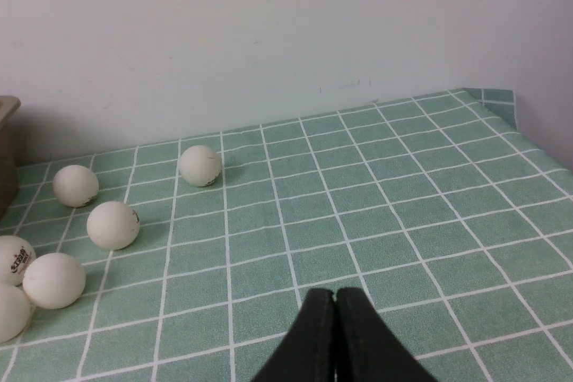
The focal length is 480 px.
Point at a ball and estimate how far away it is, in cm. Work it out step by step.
Location: (112, 225)
Edge pixels: (95, 207), (131, 243)
Size in the image = sqrt((131 - 95)^2 + (243 - 207)^2) = 51 px
Real size ≈ 4.1 cm
Distance from the camera = focal length * real size / size in the image = 480 * 4.1 / 51 = 38.6 cm
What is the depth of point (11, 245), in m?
0.371
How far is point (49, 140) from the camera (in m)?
0.553
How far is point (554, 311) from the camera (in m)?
0.310
